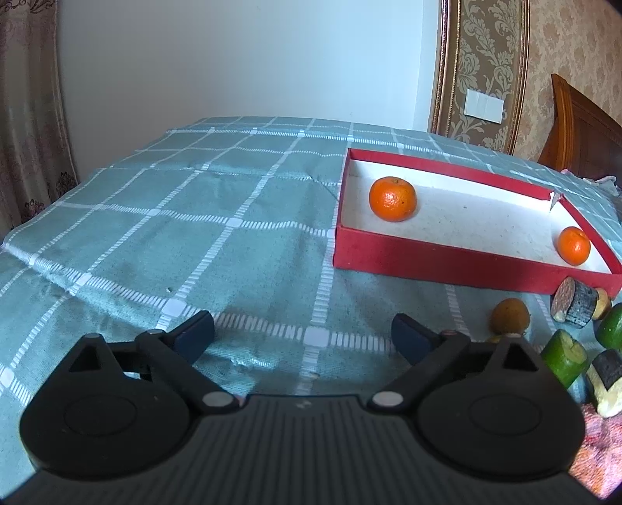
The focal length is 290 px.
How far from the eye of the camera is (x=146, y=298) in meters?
0.168

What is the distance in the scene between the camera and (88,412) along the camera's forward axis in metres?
0.044

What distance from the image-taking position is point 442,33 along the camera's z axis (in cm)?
59.8

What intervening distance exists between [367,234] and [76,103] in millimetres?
1061

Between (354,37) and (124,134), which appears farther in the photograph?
(124,134)

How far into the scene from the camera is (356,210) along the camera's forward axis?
0.268 metres

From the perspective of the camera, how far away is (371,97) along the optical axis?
80.1 cm

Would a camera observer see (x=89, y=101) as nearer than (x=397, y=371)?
No

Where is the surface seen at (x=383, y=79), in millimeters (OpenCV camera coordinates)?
(248, -516, 769)

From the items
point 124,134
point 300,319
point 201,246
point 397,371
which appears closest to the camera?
point 397,371

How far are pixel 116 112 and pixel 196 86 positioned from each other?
0.291m

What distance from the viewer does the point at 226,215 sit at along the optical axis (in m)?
0.258

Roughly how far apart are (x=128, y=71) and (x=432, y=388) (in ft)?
3.342

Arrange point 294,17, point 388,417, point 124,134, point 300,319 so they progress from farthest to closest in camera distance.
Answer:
point 124,134, point 294,17, point 300,319, point 388,417

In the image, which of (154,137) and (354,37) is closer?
(354,37)

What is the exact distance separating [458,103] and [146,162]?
0.870 m

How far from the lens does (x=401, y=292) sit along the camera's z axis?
18.4cm

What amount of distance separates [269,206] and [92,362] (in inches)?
8.59

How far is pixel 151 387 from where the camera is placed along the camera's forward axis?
0.193ft

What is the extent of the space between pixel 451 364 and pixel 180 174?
0.352m

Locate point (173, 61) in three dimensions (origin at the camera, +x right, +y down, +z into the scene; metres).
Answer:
(-0.388, -0.554, 0.678)

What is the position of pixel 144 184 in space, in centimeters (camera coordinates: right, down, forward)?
(-19.6, -7.5, 31.3)

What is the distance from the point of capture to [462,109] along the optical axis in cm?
74.7
